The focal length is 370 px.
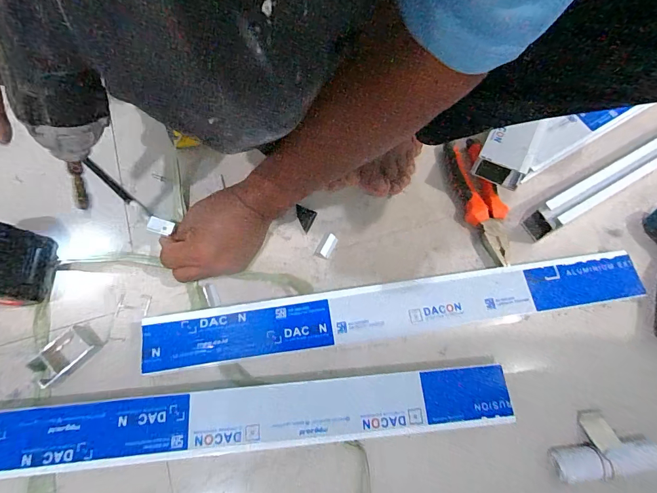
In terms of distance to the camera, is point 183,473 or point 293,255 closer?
point 183,473

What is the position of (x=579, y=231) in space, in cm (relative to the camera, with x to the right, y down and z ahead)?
(36.5, -2.1, 54.1)

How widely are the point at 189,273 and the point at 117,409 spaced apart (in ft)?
0.49

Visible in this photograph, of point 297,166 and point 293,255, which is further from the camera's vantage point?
point 293,255

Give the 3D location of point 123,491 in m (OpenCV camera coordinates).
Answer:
(-0.205, 0.246, 0.373)

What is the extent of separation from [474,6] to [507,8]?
16 mm

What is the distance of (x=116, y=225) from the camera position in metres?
0.47

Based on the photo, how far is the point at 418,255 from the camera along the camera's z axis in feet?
1.59

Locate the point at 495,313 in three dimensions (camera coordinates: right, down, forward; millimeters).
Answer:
(188, 76, 420)

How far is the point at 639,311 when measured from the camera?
468 millimetres

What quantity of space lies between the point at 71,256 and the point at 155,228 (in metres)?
0.12

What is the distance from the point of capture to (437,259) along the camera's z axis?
484mm

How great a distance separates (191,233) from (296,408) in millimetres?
218

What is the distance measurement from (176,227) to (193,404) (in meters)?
0.20

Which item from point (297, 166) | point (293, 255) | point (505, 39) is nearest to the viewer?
point (505, 39)

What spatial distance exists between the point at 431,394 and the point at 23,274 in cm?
45.5

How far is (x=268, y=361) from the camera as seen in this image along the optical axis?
429 mm

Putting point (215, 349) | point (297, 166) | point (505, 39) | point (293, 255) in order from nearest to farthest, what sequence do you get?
1. point (505, 39)
2. point (297, 166)
3. point (215, 349)
4. point (293, 255)

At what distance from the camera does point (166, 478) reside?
0.38 m

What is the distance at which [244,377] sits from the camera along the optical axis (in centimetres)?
41.8

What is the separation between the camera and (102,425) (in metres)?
0.36

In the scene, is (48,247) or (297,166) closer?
(297,166)

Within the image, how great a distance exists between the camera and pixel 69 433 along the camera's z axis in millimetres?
359
